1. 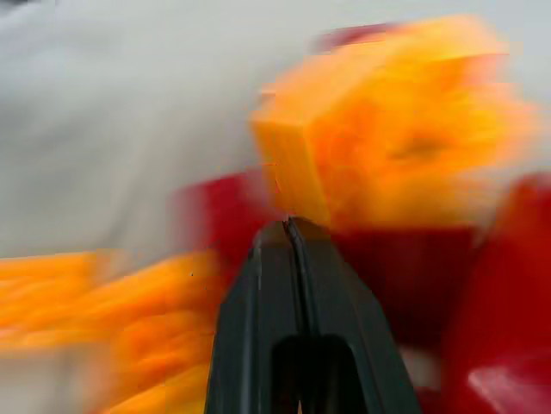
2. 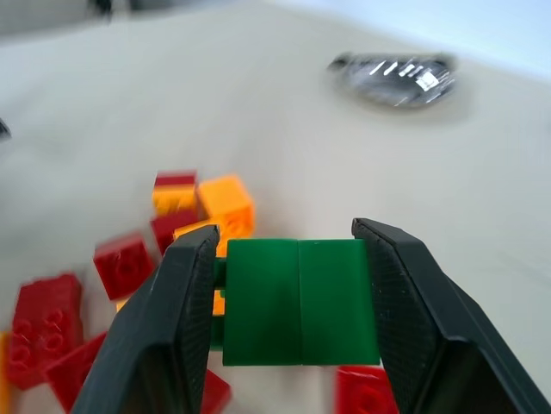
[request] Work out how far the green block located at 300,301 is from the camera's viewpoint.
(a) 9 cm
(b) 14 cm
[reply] (a) 9 cm
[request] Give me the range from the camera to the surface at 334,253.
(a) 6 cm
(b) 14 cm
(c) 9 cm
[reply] (c) 9 cm
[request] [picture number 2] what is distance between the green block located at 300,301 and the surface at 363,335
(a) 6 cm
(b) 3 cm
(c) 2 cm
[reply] (c) 2 cm
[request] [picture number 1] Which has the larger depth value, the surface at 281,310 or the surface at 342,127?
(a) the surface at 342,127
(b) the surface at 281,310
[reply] (a) the surface at 342,127
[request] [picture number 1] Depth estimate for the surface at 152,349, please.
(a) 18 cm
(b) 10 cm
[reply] (b) 10 cm
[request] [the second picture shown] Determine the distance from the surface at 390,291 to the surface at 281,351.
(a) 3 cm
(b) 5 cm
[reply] (a) 3 cm
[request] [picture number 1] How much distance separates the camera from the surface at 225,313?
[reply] 6 cm.
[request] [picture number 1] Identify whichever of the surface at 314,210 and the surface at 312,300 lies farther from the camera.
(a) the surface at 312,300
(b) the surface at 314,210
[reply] (b) the surface at 314,210
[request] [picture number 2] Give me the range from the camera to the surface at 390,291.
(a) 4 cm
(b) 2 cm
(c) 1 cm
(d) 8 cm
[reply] (d) 8 cm
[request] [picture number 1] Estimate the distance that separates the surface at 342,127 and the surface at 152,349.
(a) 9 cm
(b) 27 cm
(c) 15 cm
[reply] (a) 9 cm
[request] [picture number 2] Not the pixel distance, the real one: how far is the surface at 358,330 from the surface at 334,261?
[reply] 2 cm.
